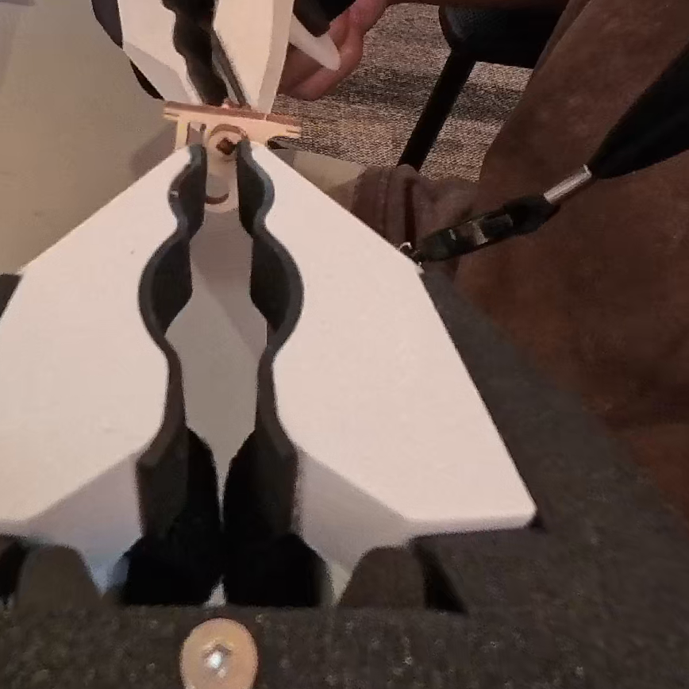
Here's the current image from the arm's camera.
Q1. Compare the depth of the spot at pixel column 109, row 470 and the flat wooden strip at column 231, row 120; which is closer to the camera?
a: the spot at pixel column 109, row 470
b: the flat wooden strip at column 231, row 120
A1. a

Q2. closer one? the spot at pixel column 111, row 398 / the spot at pixel column 646, row 243
a: the spot at pixel column 646, row 243
b: the spot at pixel column 111, row 398
A2. b

Q3. Report the point-to-point distance between the flat wooden strip at column 231, row 120 and the spot at pixel column 646, row 243.
a: 16.6 cm
b: 7.9 cm
A3. a

Q4. Please report the distance between the lens and the spot at pixel column 76, row 474.
a: 6.7 cm
b: 3.3 cm
A4. a

Q5. Out of the spot at pixel column 38, row 348 and the spot at pixel column 313, row 566, which one is the farther away?
a: the spot at pixel column 313, row 566
b: the spot at pixel column 38, row 348
A5. a

Q6. If I'm looking through this camera, how far away is the spot at pixel column 486, row 520?
a: 4.2 cm
b: 7.2 cm
A6. b

